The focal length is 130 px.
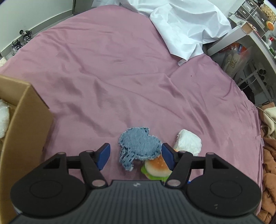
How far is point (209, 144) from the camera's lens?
0.227m

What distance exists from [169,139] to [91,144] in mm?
124

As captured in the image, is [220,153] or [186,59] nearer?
[220,153]

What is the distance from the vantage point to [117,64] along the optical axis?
0.248 m

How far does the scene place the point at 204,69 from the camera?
334 mm

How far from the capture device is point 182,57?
0.966 ft

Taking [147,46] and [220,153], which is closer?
[220,153]

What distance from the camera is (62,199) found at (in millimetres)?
42

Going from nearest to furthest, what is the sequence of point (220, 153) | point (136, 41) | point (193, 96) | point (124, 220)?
point (124, 220) → point (220, 153) → point (193, 96) → point (136, 41)

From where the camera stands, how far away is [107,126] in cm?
19.2

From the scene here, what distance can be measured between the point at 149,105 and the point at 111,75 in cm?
9.1

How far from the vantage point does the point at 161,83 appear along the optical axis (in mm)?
260

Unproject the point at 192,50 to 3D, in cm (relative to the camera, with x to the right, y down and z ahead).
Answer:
(16.1, -18.7, 31.2)

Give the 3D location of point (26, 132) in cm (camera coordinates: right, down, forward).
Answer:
(-11.7, 1.9, 9.9)

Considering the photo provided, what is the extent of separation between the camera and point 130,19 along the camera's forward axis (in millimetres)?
341

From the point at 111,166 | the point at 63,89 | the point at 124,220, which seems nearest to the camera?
the point at 124,220

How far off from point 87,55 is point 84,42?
0.050 metres

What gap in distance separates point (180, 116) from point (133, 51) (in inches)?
7.28

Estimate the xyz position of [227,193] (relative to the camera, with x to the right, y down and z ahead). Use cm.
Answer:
(4.6, 3.9, 4.3)

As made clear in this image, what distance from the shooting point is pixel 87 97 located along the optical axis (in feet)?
0.652

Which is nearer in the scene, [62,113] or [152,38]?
[62,113]

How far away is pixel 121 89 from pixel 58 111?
0.376 feet

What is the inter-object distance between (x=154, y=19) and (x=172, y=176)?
47.3 cm
